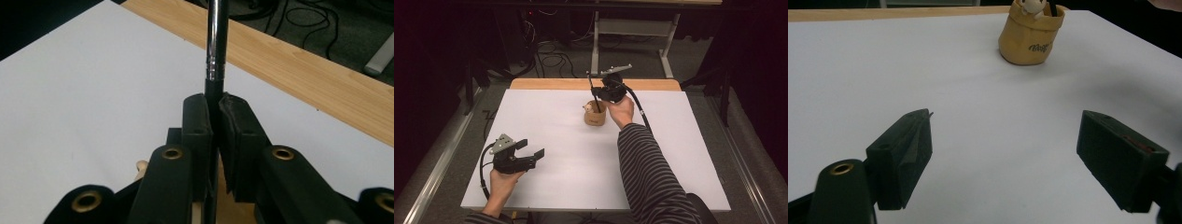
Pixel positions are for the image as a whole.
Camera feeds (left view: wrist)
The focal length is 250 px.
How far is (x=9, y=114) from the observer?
0.999 ft

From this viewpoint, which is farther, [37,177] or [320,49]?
[320,49]

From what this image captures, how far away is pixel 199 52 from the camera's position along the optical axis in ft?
1.11

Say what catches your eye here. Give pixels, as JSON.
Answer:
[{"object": "thin pen", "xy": [216, 32]}]

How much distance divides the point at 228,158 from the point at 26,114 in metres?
0.31

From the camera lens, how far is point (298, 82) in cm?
31.4

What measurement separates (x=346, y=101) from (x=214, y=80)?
0.25 metres

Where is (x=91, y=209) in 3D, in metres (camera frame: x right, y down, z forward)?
(-0.025, 0.023, 0.059)

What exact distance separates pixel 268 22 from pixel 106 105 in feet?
4.54

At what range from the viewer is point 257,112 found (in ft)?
0.89

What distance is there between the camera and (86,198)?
2.47 inches

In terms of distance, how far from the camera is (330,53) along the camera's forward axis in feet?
4.19

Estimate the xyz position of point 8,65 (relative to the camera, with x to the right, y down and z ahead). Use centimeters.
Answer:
(-28.4, -7.0, 36.2)

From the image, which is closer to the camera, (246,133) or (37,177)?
(246,133)

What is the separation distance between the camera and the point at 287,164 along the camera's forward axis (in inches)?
2.70

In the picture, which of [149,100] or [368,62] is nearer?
[149,100]

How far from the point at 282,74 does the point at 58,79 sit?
30.2cm

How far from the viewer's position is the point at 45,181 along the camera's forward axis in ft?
0.81
